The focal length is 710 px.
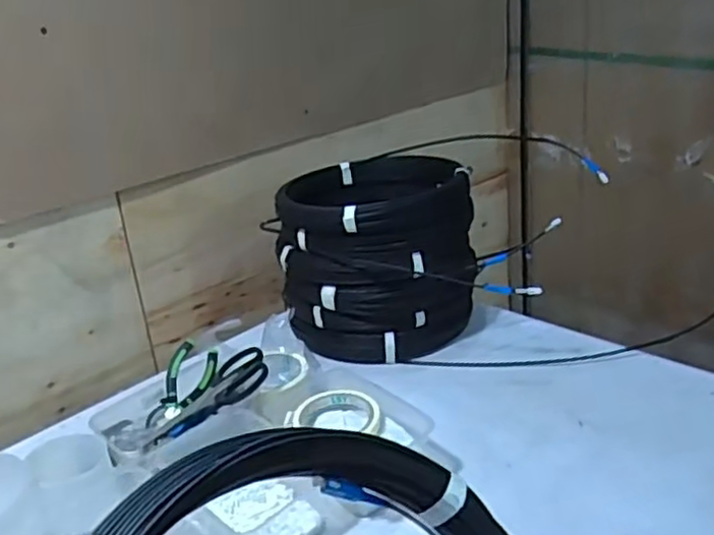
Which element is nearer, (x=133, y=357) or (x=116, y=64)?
(x=116, y=64)

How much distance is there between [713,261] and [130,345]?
110.6 cm

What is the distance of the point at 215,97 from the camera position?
111.5 cm

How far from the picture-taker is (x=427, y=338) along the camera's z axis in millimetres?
982

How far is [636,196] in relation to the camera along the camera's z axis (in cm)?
147.9

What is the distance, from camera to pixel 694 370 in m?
0.87

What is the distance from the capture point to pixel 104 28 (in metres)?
0.96

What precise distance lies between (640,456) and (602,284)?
0.91 metres

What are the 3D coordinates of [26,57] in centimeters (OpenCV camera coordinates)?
(-42.1, -26.8, 90.1)

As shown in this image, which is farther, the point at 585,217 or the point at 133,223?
the point at 585,217

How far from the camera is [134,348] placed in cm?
112.0

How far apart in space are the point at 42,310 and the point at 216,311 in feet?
0.91

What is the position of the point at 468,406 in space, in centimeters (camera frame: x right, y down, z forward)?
(13.7, 17.1, 87.0)

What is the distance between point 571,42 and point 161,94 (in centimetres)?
87.4

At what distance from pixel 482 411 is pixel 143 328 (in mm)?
562

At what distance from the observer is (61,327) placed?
1.03 metres

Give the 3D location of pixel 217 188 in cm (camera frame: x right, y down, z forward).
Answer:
(-22.4, -12.6, 113.2)

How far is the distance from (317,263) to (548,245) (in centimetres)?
89.3

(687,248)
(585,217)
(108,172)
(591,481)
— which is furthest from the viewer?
(585,217)

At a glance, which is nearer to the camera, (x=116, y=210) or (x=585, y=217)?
(x=116, y=210)

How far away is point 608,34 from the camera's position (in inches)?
55.08

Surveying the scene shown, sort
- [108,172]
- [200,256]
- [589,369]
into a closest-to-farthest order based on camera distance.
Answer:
[589,369], [108,172], [200,256]

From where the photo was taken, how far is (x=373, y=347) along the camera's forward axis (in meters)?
0.97
